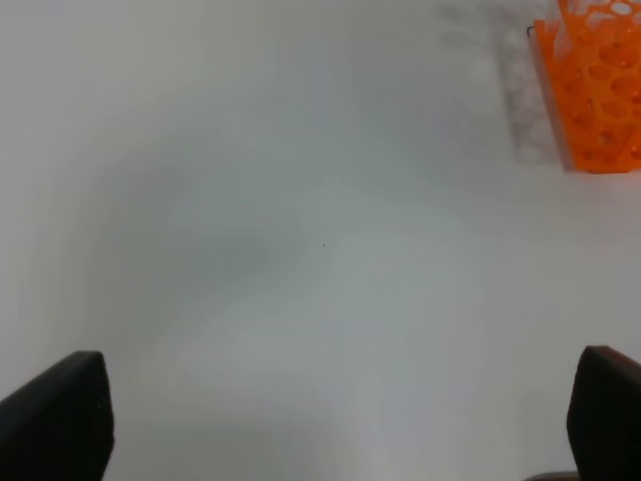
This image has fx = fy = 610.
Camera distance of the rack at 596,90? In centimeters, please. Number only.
44.7
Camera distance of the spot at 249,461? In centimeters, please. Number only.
36.0
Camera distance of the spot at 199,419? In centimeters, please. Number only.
37.3
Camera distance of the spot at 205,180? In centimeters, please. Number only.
46.9
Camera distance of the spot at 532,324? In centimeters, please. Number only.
41.2
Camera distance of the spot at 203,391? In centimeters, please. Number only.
38.3
